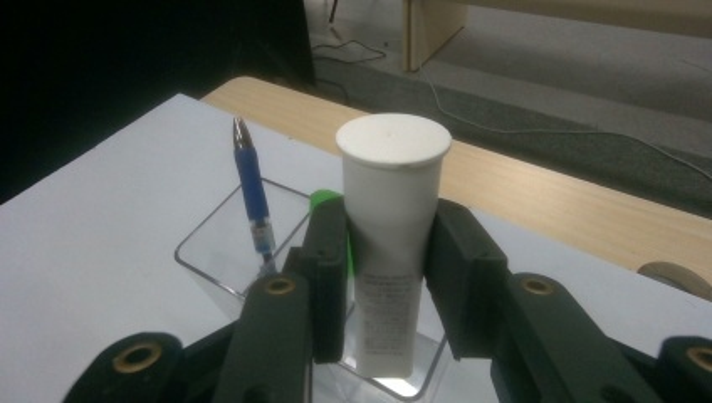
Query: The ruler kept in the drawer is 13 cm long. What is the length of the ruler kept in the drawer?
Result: The ruler is 13 cm long.
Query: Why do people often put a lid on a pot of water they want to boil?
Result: The lid traps heat and steam, so the water boils faster.
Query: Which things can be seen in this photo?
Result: A blue pen, a white tube-like item, a clear container, a green object, a table, cables and gripper fingers.
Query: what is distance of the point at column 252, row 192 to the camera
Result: 0.194 m
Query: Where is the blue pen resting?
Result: The blue pen is standing in the clear container.
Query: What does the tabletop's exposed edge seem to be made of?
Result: It seems to be made of light-coloured wood or a wood-look laminate.
